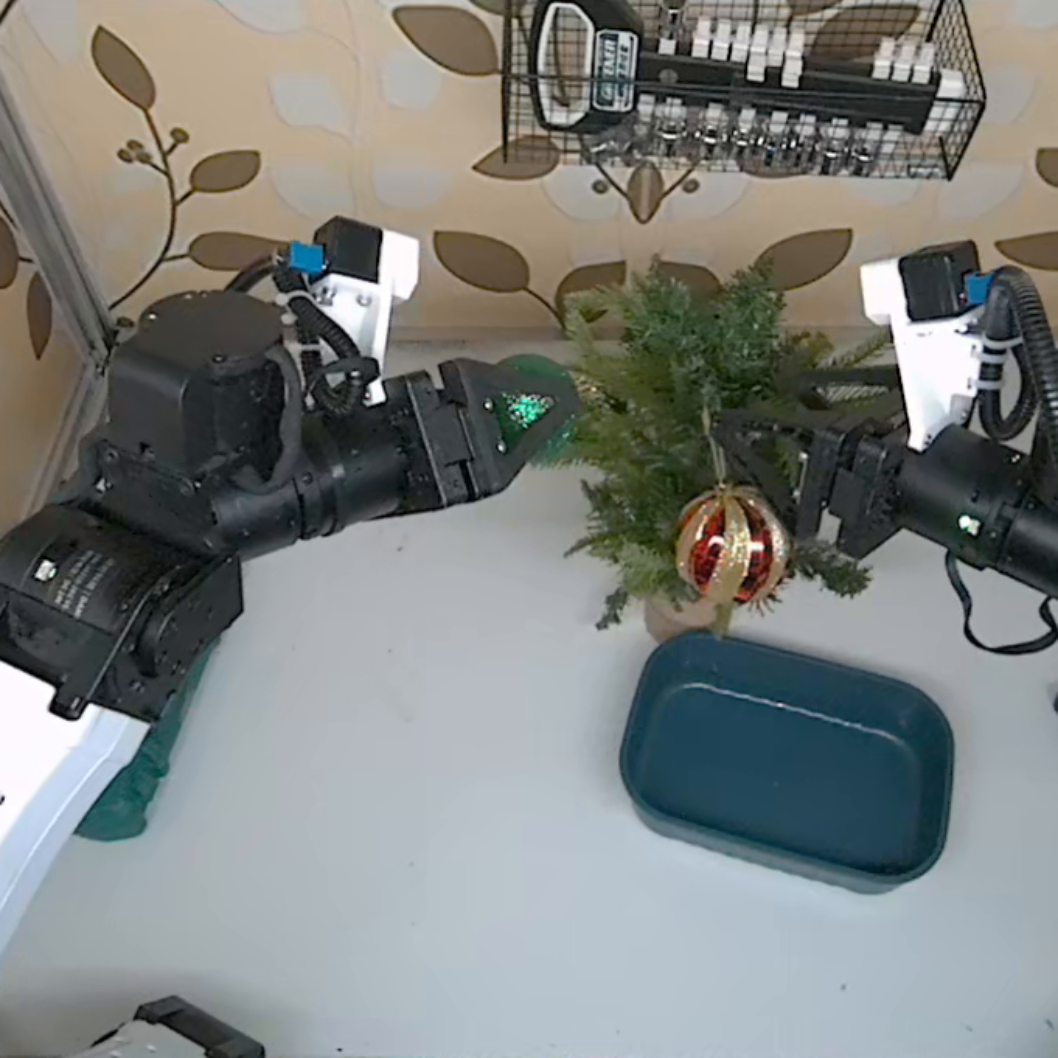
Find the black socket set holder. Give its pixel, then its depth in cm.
(746, 89), 85.2 cm
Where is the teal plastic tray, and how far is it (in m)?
(788, 760), 0.928 m
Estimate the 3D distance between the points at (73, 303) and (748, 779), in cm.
84.4
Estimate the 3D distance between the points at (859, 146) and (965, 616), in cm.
45.6
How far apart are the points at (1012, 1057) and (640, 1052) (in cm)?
25.8
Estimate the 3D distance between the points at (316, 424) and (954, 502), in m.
0.30
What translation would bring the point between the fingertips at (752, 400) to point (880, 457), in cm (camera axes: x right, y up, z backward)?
4.2, -3.1, 10.1
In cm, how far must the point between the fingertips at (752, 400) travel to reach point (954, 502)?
13.2
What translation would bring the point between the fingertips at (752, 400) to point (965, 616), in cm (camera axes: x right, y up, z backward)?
9.7, -11.0, 5.4
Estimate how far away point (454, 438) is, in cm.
53.4
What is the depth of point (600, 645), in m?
0.97
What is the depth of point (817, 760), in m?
0.93
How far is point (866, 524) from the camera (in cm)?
54.3
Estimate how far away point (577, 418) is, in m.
0.59
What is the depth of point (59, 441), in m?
1.22
